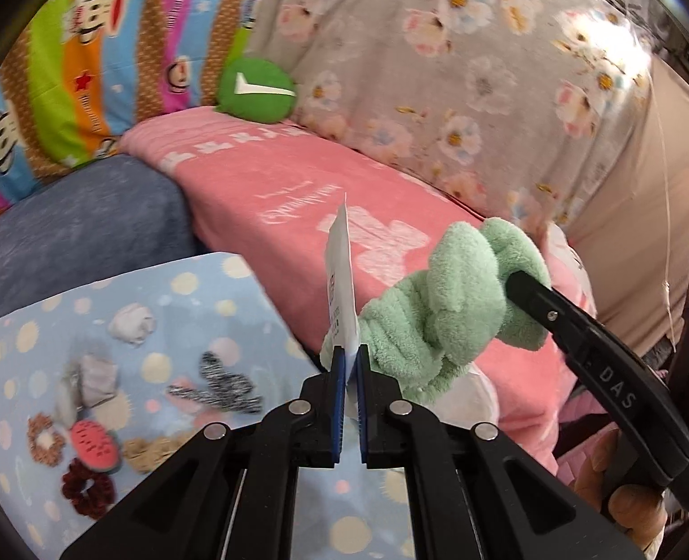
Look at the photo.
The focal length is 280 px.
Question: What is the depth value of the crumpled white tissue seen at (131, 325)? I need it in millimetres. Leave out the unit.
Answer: 287

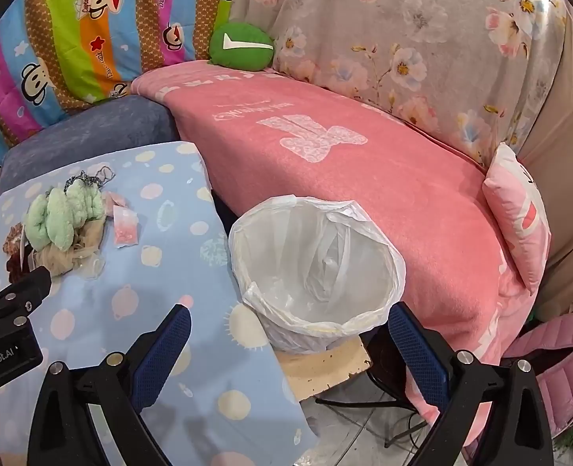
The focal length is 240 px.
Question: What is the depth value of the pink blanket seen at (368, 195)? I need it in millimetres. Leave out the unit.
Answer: 447

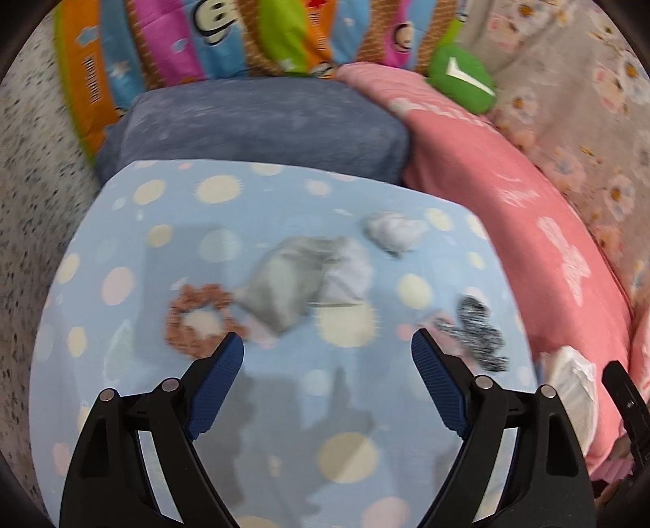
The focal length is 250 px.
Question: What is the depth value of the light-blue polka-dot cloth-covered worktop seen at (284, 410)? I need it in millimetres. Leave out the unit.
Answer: 182

